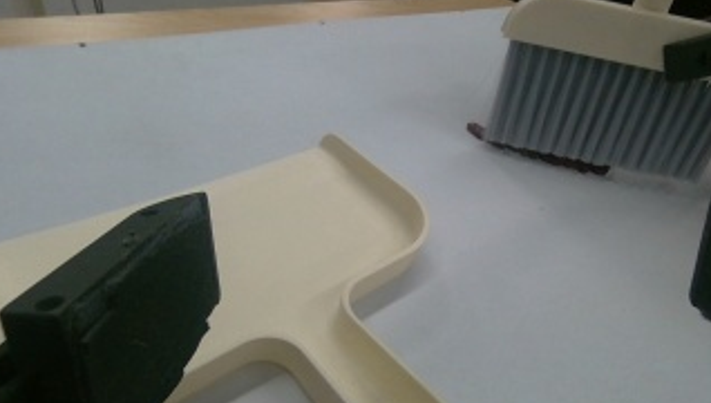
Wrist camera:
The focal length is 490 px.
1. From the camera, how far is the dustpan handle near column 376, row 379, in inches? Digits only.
7.0
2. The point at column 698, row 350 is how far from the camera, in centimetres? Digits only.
21.3
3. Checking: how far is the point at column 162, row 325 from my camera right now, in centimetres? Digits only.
7.9
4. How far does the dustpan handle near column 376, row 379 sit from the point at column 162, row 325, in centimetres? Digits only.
11.6
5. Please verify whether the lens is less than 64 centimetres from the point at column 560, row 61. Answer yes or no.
Yes
